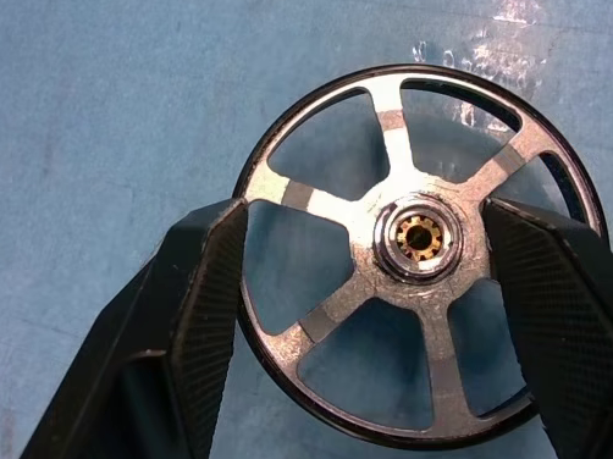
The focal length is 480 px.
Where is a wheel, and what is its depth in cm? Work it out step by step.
Position in the image: (418, 242)
Edges: (334, 426), (476, 77)
Apparent span = sqrt((476 - 334)**2 + (426 - 77)**2) = 377 px
Physical span ~ 8.2 cm
Distance from the camera = focal length * physical span / apparent span = 480 * 8.2 / 377 = 10.4 cm
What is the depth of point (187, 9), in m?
0.165
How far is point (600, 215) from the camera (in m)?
0.102
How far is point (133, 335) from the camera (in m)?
0.063
